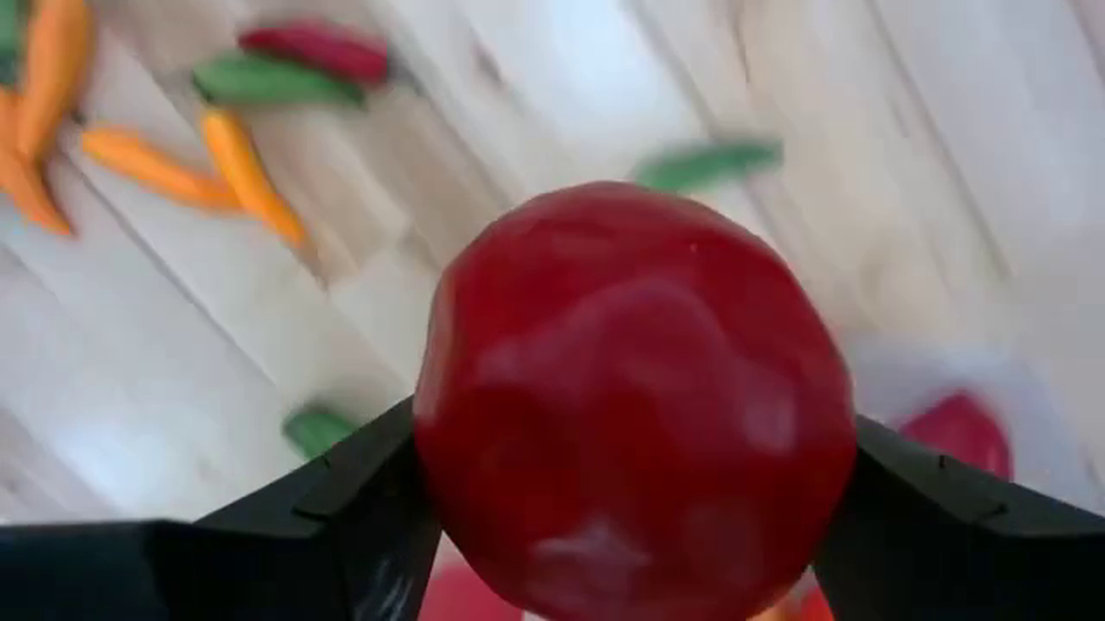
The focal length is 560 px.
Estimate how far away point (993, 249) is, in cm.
22.2
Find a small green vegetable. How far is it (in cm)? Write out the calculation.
Position in the image: (244, 78)
Edges: (194, 78), (335, 78)
Size in pixels = 335 - 194 = 141 px
True size ~ 4.9 cm
Distance = focal length * true size / size in pixels = 560 * 4.9 / 141 = 19.5 cm
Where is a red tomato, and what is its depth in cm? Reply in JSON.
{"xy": [634, 425], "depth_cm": 6.5}
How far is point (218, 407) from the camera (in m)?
0.229
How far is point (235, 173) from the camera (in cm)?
19.9
